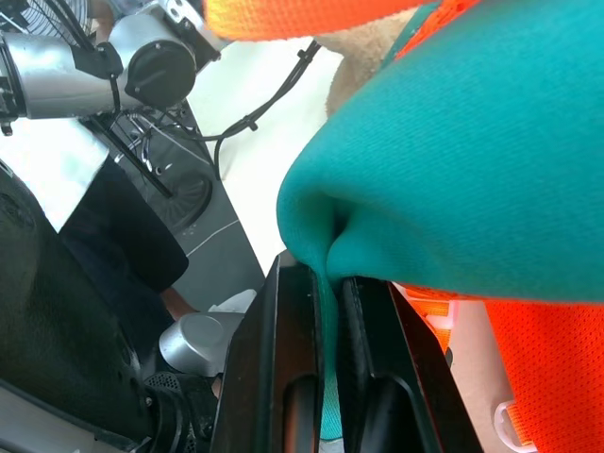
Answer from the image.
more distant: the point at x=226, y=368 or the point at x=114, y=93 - the point at x=114, y=93
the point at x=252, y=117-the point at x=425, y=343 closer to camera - the point at x=425, y=343
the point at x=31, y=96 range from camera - 276 mm
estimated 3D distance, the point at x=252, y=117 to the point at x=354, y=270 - 376 mm
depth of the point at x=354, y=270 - 72 mm
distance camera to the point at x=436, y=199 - 53 mm
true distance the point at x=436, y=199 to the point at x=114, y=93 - 321 mm
